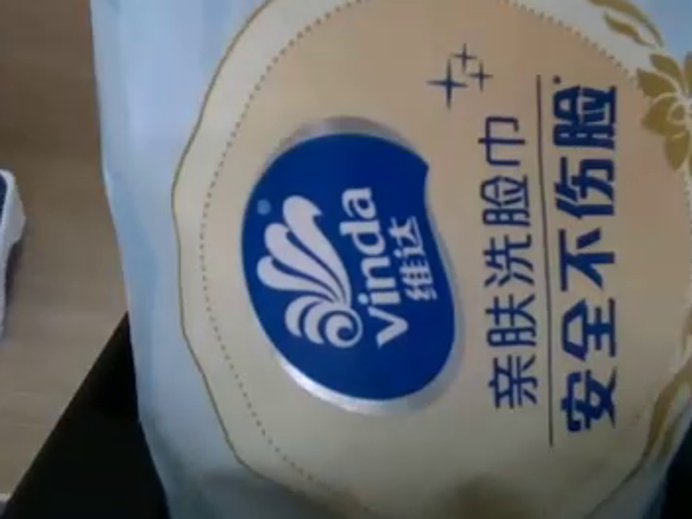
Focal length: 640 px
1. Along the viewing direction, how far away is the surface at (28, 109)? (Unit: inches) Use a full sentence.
The range from the camera to the surface at (28, 109) is 21.4 in.
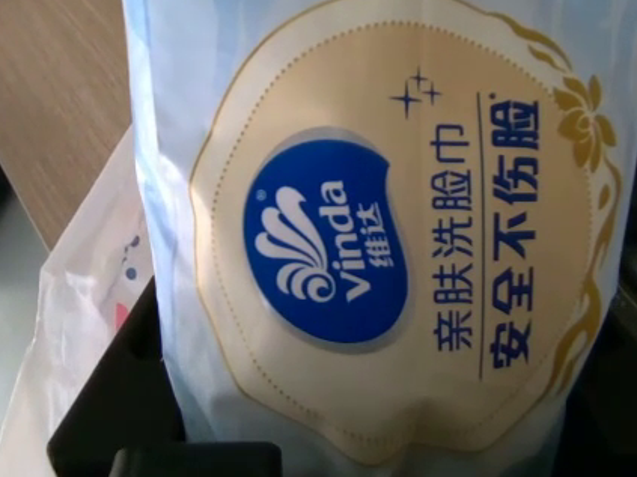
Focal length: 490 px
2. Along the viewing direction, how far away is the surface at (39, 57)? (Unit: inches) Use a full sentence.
The range from the camera to the surface at (39, 57) is 15.0 in.
